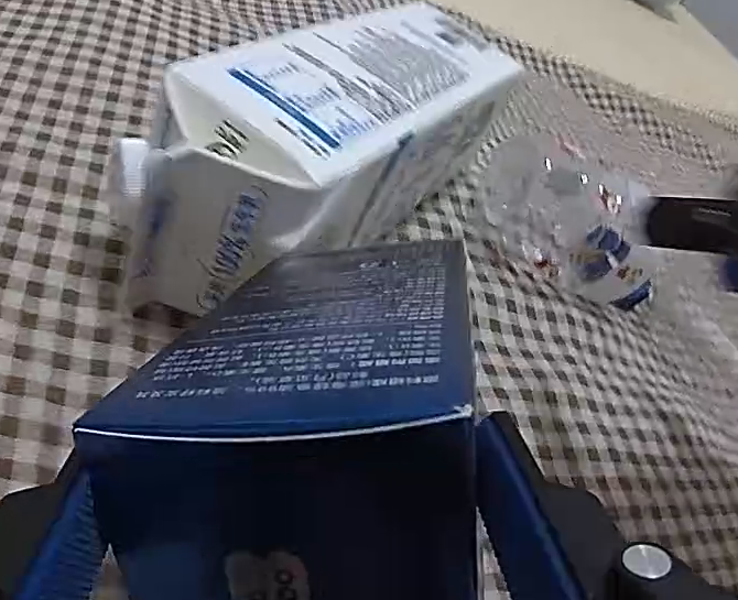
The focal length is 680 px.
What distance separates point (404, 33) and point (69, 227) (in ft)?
0.567

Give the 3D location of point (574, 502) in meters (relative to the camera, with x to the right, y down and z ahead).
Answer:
(0.030, 0.029, 0.091)

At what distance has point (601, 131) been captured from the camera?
583 mm

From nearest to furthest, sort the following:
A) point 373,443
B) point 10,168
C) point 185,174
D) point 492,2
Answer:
point 373,443
point 185,174
point 10,168
point 492,2

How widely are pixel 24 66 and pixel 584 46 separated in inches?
28.24

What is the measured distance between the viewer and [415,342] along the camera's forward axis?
12.4 centimetres

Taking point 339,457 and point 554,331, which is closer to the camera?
point 339,457

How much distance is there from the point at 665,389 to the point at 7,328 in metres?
0.311

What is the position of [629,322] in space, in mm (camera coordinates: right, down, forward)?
(148, 14, 368)

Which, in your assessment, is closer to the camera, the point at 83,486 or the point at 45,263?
the point at 83,486

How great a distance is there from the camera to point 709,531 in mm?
274

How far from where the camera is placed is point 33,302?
208 mm

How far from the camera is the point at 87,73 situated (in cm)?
30.4

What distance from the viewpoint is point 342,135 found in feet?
0.702

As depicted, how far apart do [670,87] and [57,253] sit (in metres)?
0.878

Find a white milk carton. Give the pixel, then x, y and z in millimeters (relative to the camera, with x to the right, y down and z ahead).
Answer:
(305, 159), at (-18, -41, 197)

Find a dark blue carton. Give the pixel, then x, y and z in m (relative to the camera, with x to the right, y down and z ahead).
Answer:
[305,357], at (-0.011, 0.010, 0.121)

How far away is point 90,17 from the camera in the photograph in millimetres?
336

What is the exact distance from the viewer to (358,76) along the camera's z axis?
248 mm

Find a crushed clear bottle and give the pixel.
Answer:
(592, 236)
